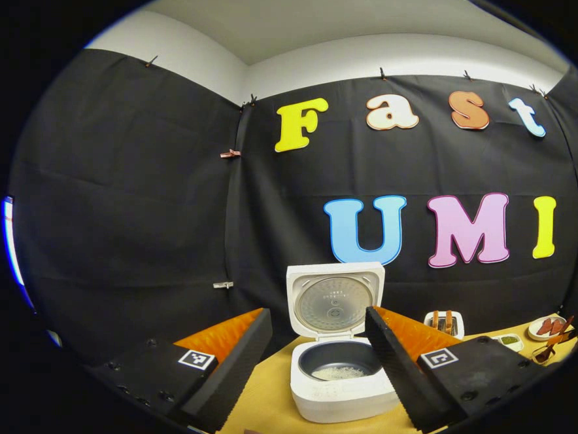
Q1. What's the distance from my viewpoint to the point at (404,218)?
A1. ~69.0 centimetres

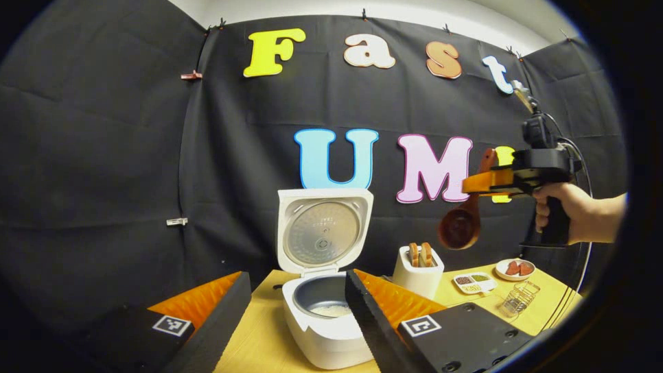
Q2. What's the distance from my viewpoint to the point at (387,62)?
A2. ~81.5 centimetres

